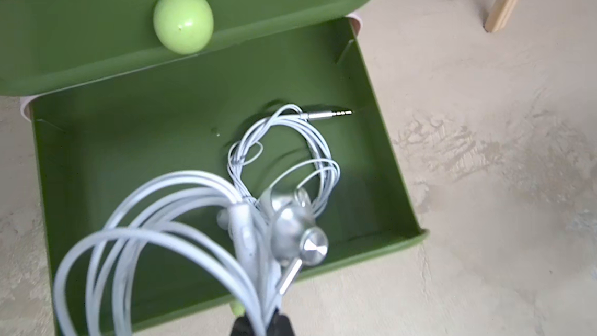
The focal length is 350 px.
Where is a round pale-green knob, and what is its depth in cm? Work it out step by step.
Location: (182, 15)
Edge pixels: (153, 21), (213, 21)
Span in the image = 213 - 153 = 60 px
True span ~ 2.1 cm
Distance from the camera = focal length * true span / span in the image = 350 * 2.1 / 60 = 12.2 cm
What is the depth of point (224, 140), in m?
0.235
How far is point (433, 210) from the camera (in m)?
0.301
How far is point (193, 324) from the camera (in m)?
0.273
